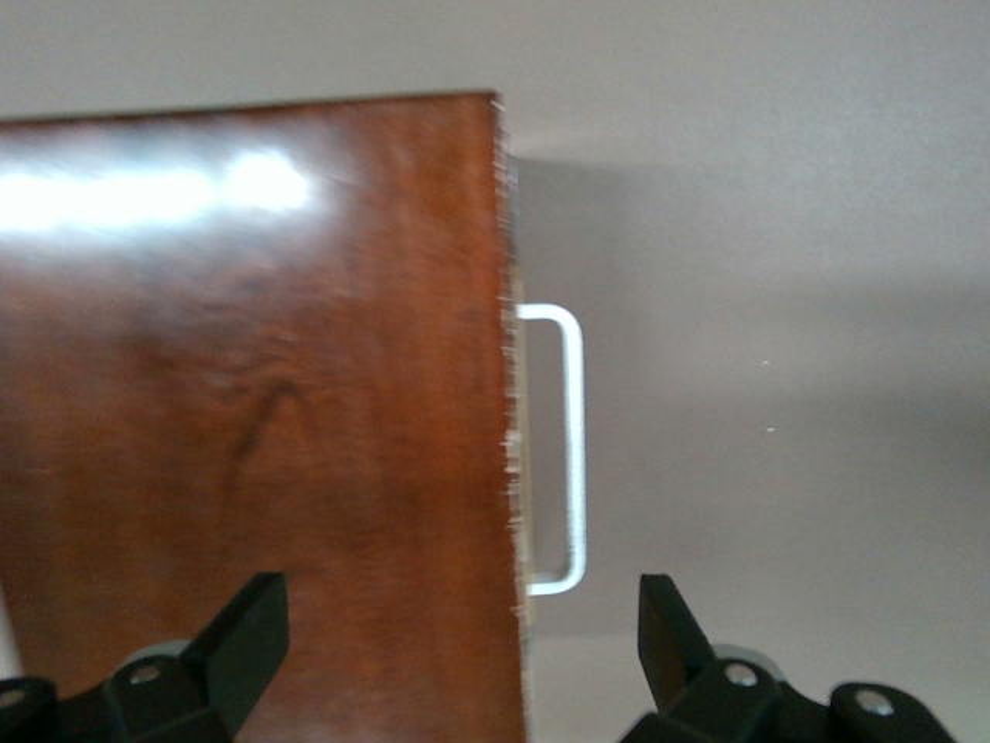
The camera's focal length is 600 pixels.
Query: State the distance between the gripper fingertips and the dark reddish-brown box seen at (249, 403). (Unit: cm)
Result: 15.0
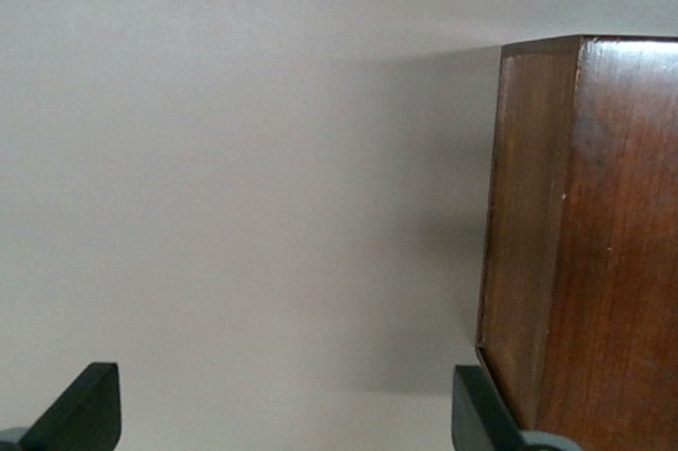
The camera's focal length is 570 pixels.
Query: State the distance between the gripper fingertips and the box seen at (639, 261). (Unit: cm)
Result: 34.5
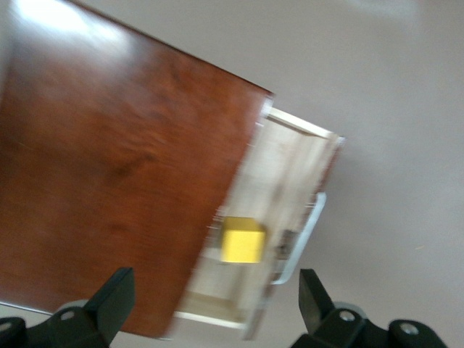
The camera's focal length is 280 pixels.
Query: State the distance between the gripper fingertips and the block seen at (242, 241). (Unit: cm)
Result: 22.8
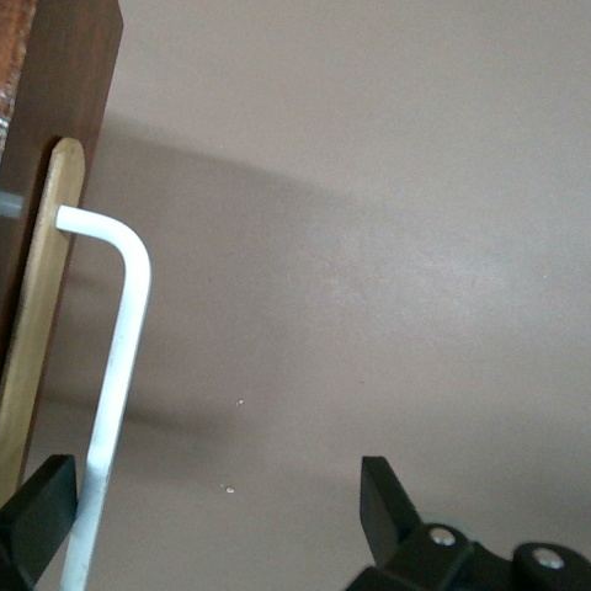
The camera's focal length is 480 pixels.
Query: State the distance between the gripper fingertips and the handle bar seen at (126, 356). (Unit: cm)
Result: 5.7
